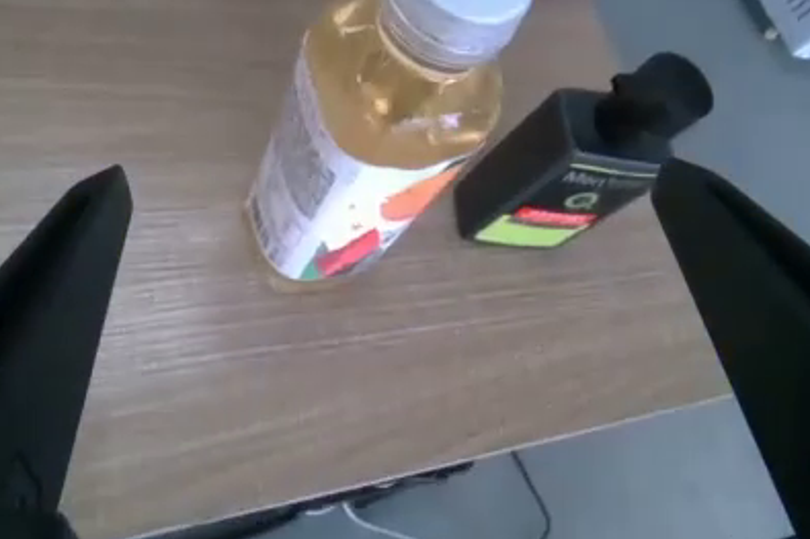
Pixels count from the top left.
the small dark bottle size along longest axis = 14.4 centimeters
